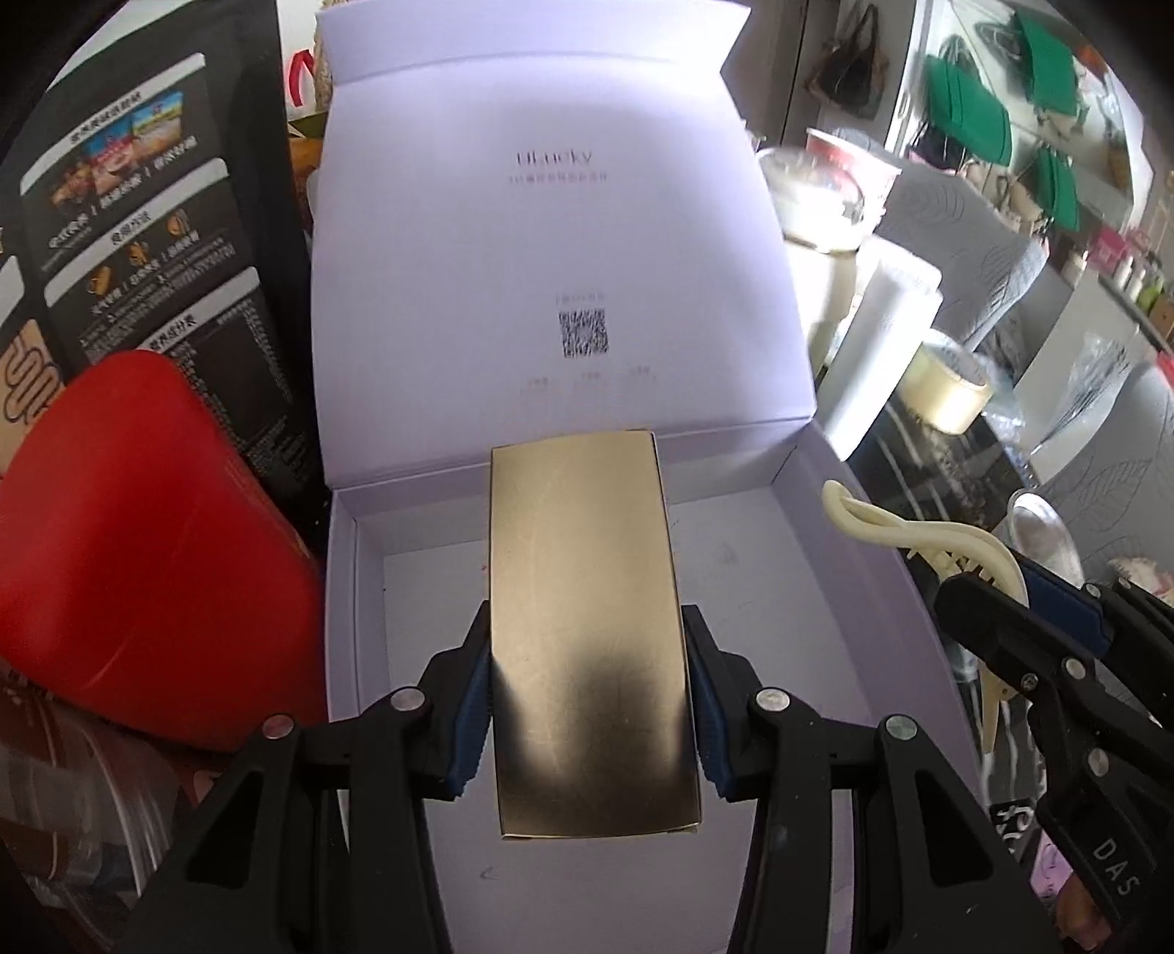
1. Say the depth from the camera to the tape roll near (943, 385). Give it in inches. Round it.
11 in
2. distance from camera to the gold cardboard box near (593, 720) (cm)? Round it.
9 cm
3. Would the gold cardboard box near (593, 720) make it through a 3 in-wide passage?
Yes
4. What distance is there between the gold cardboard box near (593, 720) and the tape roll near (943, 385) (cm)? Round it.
37 cm
